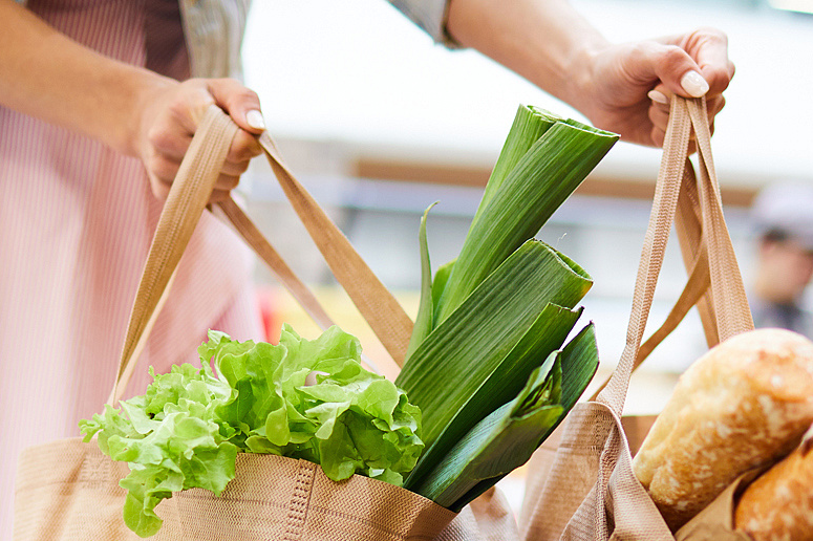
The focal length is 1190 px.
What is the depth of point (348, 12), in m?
4.457
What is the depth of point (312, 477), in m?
0.739
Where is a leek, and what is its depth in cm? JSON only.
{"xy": [503, 320], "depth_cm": 78.3}
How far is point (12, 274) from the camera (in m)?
1.085
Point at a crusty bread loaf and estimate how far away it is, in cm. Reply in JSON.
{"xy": [731, 418], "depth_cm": 64.5}
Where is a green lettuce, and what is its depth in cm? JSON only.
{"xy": [257, 420], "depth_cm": 75.4}
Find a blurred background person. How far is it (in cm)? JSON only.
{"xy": [796, 260], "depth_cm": 327.6}
